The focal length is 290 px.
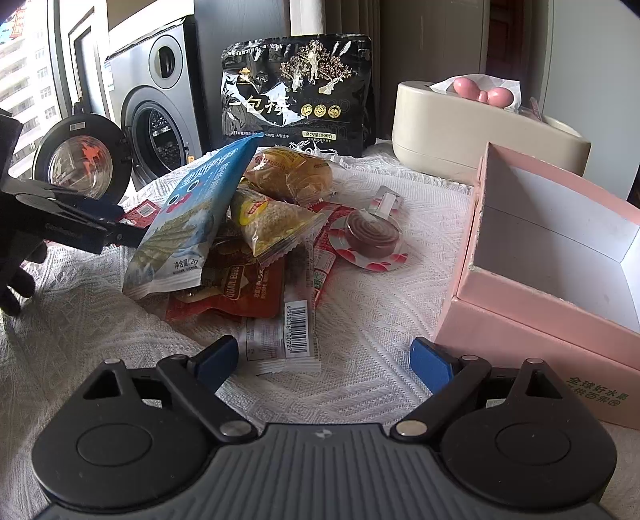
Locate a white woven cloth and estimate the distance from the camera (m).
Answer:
(380, 304), 0.177 m

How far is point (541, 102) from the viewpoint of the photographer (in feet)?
2.101

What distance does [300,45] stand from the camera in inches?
11.76

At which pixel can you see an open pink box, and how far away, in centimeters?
(552,256), 20.2 centimeters

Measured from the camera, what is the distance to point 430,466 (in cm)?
4.4

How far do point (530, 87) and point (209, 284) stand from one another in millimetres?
1125

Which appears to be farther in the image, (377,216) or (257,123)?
(257,123)

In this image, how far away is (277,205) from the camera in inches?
6.50

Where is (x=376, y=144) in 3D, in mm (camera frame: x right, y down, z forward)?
(74, -173, 384)

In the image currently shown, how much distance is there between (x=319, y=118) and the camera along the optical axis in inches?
13.37

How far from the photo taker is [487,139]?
24.8 cm

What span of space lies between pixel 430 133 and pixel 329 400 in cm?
27.7

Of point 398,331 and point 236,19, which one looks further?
point 236,19

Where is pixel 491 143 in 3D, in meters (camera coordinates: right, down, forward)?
(0.149, -0.111, 0.217)

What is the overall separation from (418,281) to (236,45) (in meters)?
0.402

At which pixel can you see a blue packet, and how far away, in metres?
(188,224), 0.168 metres

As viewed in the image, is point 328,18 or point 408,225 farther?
point 328,18

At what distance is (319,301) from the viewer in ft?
0.585

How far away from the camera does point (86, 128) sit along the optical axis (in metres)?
0.801
